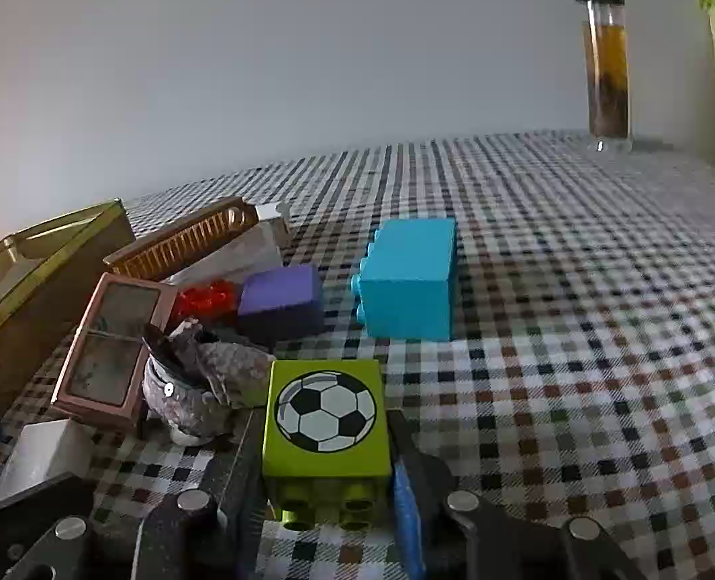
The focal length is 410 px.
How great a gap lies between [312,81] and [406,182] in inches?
8.60

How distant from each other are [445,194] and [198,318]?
0.704 feet

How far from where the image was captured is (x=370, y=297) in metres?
0.17

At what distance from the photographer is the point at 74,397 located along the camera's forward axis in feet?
0.44

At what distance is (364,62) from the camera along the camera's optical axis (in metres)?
0.46

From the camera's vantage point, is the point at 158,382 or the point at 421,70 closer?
the point at 158,382

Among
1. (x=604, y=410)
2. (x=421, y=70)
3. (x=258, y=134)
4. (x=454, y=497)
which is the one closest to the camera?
(x=454, y=497)

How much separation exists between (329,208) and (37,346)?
0.25 metres

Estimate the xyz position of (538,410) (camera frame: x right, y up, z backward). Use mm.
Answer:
(66, -42, -134)

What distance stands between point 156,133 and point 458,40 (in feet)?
1.39

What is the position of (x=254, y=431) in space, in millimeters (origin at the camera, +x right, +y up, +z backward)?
(-26, -37, -100)

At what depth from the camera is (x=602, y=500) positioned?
0.10 m

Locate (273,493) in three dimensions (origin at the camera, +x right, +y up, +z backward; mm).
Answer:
(-20, -50, -91)

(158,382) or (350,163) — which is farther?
(350,163)

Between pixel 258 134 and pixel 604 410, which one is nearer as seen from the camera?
pixel 604 410

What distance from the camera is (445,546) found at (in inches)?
2.62

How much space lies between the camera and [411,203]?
0.31m

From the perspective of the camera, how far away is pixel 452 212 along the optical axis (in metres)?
0.29

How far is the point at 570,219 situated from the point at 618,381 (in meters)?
0.15

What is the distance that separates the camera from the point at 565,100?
0.46m

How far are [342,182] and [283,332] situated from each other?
24.1cm

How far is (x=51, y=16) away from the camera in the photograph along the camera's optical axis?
0.39 metres

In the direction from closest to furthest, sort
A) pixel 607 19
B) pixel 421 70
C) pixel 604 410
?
pixel 604 410 → pixel 607 19 → pixel 421 70
